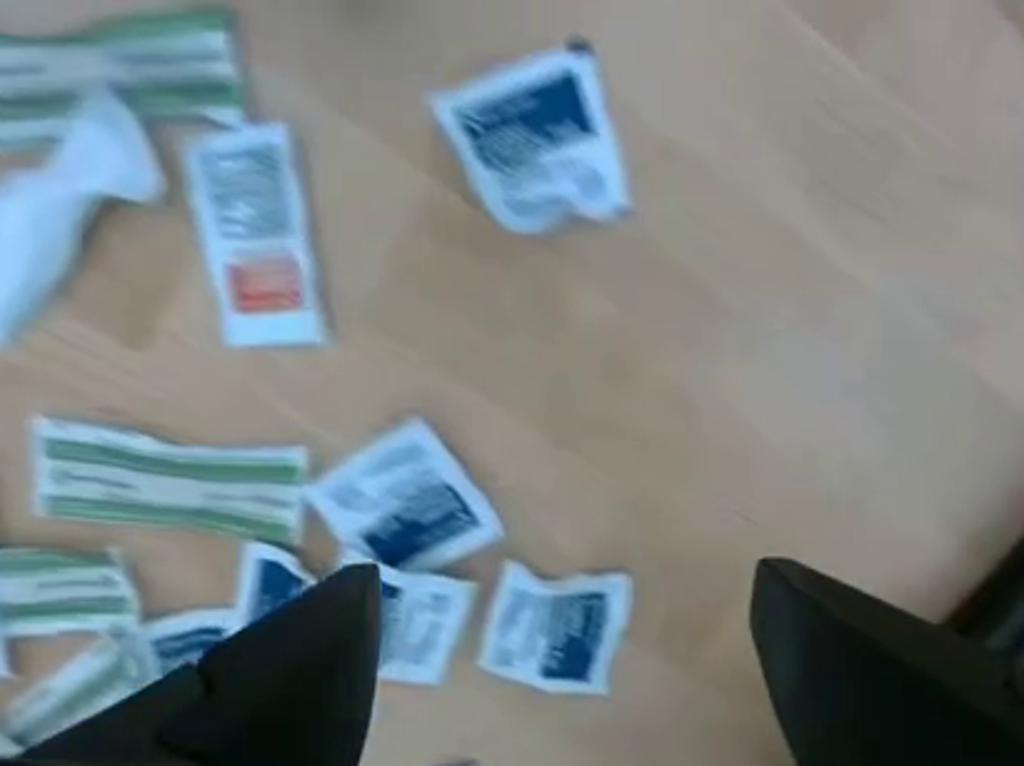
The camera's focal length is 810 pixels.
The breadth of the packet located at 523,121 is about 43 millimeters.
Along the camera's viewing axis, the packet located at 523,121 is 232 millimeters out.
